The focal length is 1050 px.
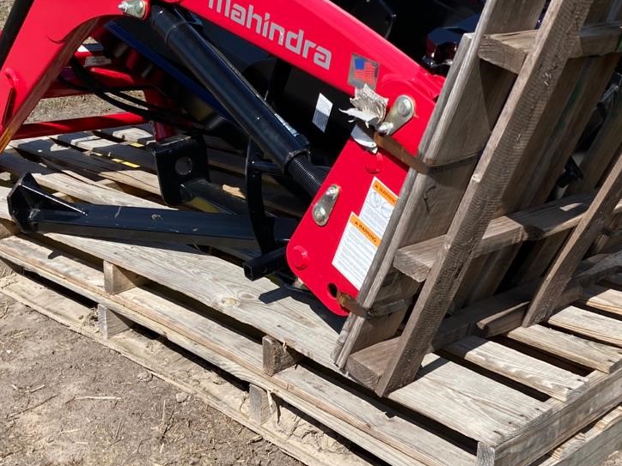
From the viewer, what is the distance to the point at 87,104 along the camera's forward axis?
22.9ft

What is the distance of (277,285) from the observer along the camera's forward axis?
3.73 metres

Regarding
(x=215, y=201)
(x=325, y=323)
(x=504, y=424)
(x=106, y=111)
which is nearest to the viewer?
(x=504, y=424)

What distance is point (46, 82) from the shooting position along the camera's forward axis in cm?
414

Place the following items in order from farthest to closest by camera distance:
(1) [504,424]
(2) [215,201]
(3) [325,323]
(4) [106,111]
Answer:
(4) [106,111], (2) [215,201], (3) [325,323], (1) [504,424]

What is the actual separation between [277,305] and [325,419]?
0.50m

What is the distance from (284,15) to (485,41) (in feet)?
2.52

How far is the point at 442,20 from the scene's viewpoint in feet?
11.5

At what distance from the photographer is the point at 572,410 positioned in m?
3.05

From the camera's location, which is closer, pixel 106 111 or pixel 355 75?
pixel 355 75

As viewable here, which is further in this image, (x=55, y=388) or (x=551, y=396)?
(x=55, y=388)

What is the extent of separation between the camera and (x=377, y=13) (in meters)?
3.53

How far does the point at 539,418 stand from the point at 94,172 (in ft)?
8.95

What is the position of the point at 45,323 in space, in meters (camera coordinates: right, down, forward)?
(-1.07, 0.36, 4.27)

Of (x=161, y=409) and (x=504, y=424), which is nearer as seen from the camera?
(x=504, y=424)

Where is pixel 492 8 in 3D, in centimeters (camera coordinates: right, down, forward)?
(43, -53, 247)

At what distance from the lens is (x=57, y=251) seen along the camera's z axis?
14.3ft

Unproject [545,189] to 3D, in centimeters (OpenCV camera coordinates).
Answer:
(68, -13, 307)

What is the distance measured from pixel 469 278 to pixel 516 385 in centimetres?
41

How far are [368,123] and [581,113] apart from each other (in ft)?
1.99

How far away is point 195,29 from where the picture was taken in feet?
11.2

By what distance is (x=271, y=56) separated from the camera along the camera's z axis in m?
3.89

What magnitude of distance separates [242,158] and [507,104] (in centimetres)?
241
